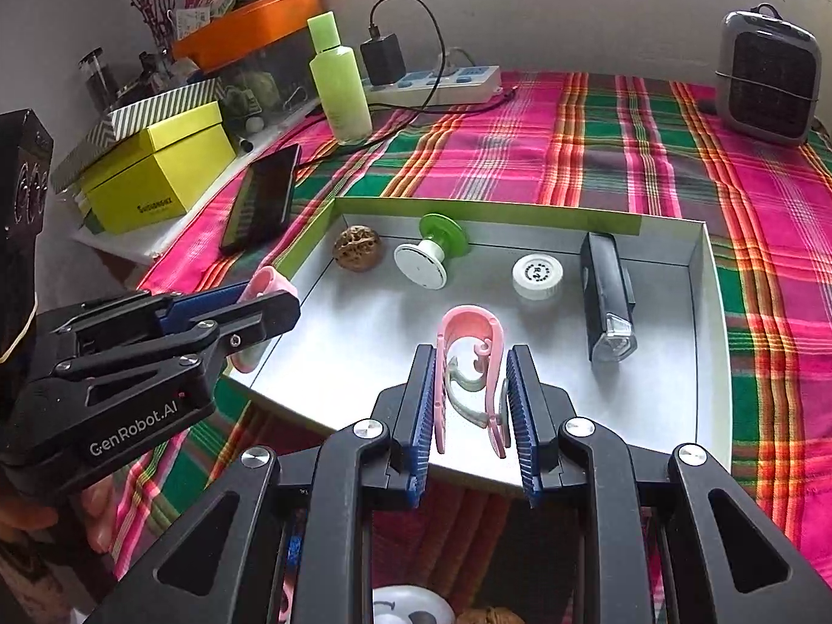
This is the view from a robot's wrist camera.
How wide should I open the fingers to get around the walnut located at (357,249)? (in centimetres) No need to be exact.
Roughly 3 cm.
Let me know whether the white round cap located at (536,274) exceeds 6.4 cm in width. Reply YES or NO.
NO
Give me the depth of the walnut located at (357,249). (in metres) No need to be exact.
0.23 m.
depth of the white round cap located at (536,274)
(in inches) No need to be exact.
8 in, roughly.
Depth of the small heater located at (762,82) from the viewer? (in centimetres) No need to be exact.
The small heater located at (762,82) sits about 25 cm away.
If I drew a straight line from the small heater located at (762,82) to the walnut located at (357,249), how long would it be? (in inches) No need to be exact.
About 16 in, straight-line.
